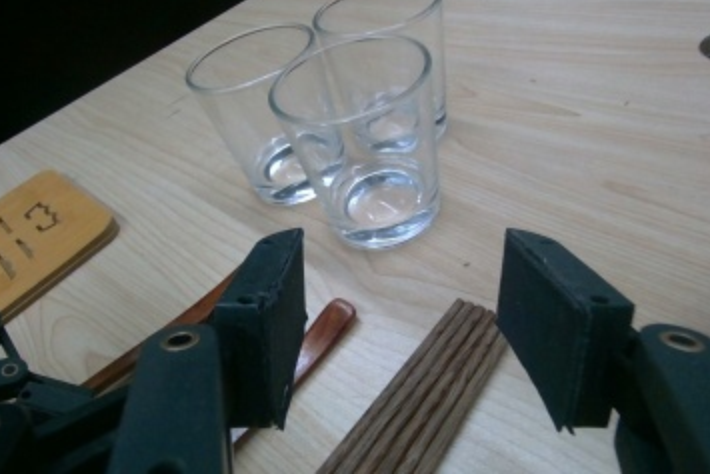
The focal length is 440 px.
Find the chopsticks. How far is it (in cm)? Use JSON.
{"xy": [425, 393], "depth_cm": 17.0}
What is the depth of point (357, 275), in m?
0.22
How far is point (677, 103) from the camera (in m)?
0.25
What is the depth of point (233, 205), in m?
0.29
